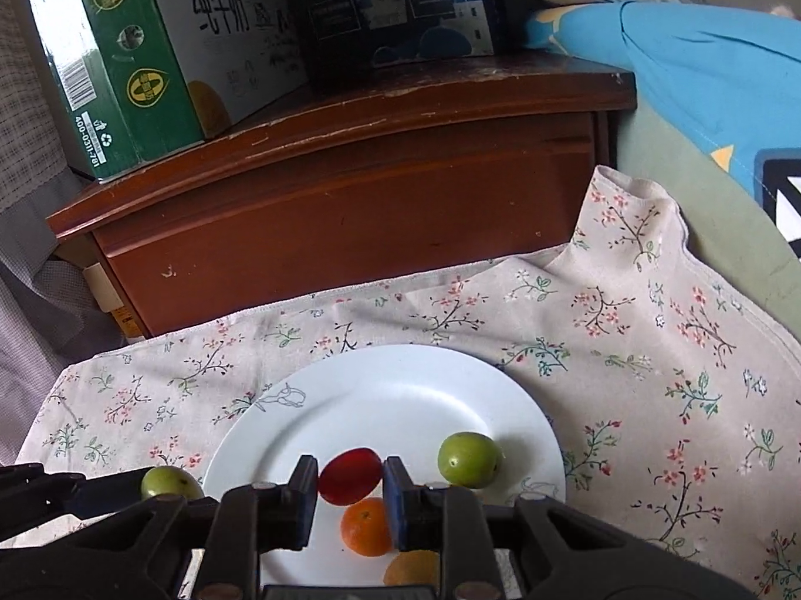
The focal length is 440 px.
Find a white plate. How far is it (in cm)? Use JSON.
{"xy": [390, 399], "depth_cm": 27.8}
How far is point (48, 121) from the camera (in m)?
0.492
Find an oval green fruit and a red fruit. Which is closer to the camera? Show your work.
Oval green fruit: pixel (469, 457), depth: about 20.5 cm
Red fruit: pixel (351, 476), depth: about 13.7 cm
Compare the depths: 13.7 < 20.5
Closer: red fruit
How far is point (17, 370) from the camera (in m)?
0.507
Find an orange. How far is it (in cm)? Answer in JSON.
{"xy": [364, 532], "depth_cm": 19.5}
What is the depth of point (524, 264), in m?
0.323
